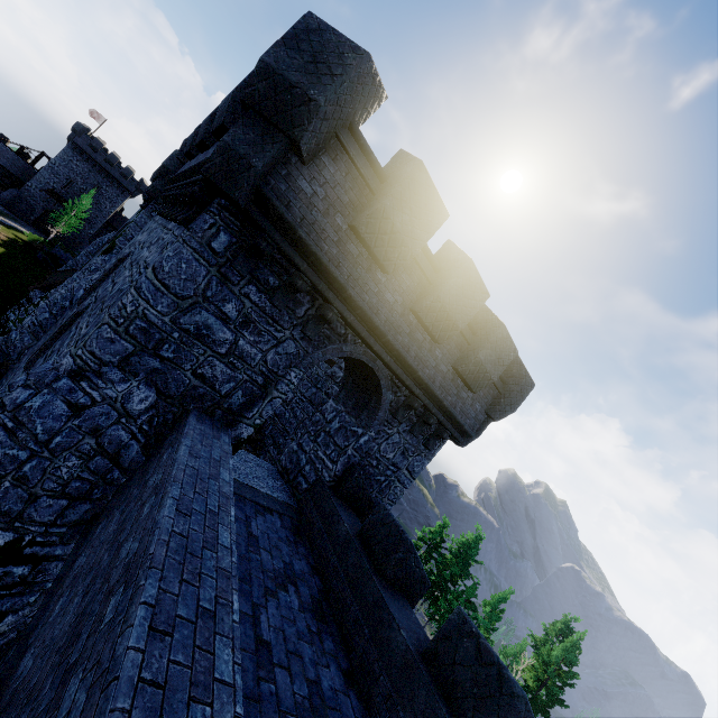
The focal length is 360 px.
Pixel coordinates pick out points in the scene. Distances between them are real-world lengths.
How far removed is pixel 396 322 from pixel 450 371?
2.68 m

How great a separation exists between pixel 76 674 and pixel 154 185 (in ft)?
81.9

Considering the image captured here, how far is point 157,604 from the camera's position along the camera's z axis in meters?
2.85

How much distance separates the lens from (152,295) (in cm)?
629

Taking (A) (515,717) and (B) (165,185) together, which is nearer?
(A) (515,717)

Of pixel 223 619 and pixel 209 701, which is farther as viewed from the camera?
pixel 223 619

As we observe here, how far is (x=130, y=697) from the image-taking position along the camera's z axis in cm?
218

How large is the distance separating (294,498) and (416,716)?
19.7 ft

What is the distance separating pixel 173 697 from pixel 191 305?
5634 millimetres

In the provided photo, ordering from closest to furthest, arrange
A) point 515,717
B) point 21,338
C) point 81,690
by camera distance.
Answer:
point 81,690, point 515,717, point 21,338

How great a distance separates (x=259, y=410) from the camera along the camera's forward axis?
7852 millimetres

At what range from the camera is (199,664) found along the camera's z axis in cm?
268

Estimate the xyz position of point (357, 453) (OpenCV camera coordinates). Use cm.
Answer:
(-5, 261, 988)

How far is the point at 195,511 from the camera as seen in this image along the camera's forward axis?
14.1ft

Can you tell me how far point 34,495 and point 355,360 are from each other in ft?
23.6

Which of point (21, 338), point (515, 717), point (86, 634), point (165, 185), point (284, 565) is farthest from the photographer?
point (165, 185)

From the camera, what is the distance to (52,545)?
6.28m

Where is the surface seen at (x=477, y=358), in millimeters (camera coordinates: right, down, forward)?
(3256, -15, 9875)

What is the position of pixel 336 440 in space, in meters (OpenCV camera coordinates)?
(-0.67, 2.37, 10.46)

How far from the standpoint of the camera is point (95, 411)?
237 inches

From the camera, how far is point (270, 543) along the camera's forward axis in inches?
285

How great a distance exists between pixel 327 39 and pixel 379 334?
540cm

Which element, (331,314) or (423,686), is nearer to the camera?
(423,686)
